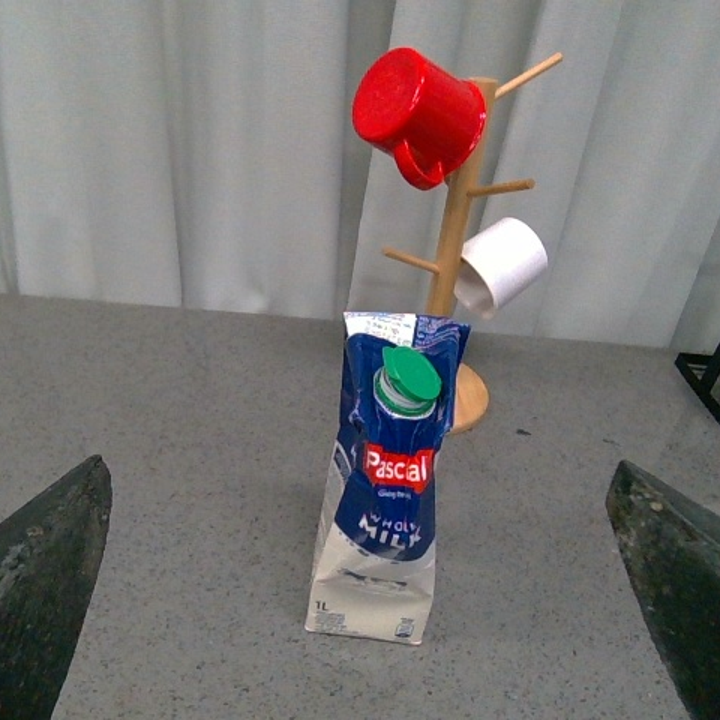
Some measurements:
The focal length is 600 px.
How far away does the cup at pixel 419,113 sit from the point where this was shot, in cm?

39.3 centimeters

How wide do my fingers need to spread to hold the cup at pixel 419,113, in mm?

92 millimeters

